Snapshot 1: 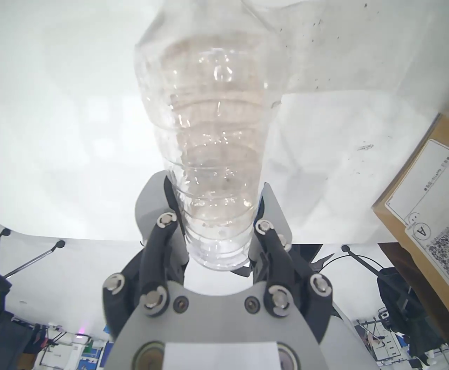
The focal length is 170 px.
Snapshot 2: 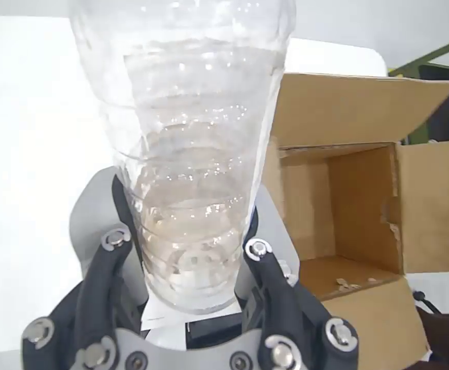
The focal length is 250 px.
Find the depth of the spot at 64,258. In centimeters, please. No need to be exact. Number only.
39
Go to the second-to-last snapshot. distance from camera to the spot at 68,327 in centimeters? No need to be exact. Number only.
261
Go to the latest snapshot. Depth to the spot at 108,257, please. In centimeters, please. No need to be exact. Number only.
8
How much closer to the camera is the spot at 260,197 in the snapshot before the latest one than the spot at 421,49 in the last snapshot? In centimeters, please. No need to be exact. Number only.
161
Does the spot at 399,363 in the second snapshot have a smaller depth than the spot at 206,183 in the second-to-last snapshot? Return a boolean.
false
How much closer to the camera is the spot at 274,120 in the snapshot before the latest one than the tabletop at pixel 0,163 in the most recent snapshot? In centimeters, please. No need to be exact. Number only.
24
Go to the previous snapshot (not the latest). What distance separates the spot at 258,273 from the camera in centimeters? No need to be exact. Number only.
8
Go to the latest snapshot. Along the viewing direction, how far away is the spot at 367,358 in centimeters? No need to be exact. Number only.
37
